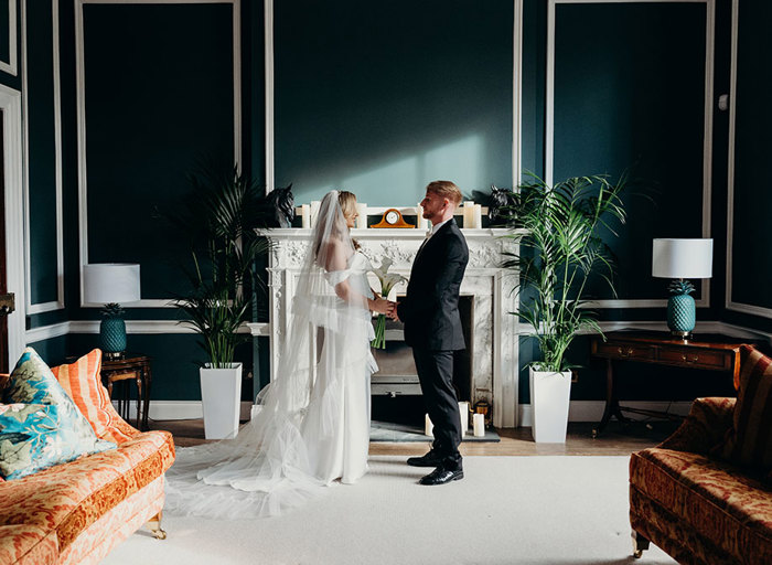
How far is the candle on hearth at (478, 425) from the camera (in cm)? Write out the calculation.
Opposite edges: (477, 413), (478, 437)
Real size ≈ 18.6 cm
Size in the image = √((478 − 477)² + (437 − 413)²) = 24 px
Focal length ≈ 670 px
Distance = focal length × real size / size in the image = 670 × 18.6 / 24 = 519.3 cm
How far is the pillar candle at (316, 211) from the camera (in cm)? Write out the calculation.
Opposite edges: (316, 200), (312, 227)
Real size ≈ 21.2 cm
Size in the image = √((316 − 312)² + (227 − 200)²) = 27 px
Distance = focal length × real size / size in the image = 670 × 21.2 / 27 = 526.1 cm
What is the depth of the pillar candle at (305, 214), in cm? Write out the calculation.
Opposite edges: (305, 203), (307, 228)
Real size ≈ 19.3 cm
Size in the image = √((307 − 305)² + (228 − 203)²) = 25 px
Distance = focal length × real size / size in the image = 670 × 19.3 / 25 = 517.2 cm
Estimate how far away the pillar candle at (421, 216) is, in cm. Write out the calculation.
Opposite edges: (420, 203), (421, 229)
Real size ≈ 21.0 cm
Size in the image = √((421 − 420)² + (229 − 203)²) = 26 px
Distance = focal length × real size / size in the image = 670 × 21.0 / 26 = 541.2 cm
